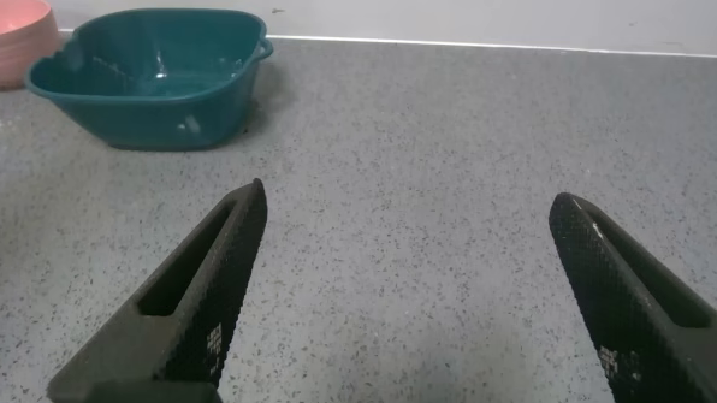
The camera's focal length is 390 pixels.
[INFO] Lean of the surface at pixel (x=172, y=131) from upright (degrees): 18
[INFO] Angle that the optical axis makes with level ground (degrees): 45
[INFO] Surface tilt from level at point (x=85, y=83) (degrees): 76
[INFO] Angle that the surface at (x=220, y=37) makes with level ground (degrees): 75
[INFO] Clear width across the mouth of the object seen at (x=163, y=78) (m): 0.212
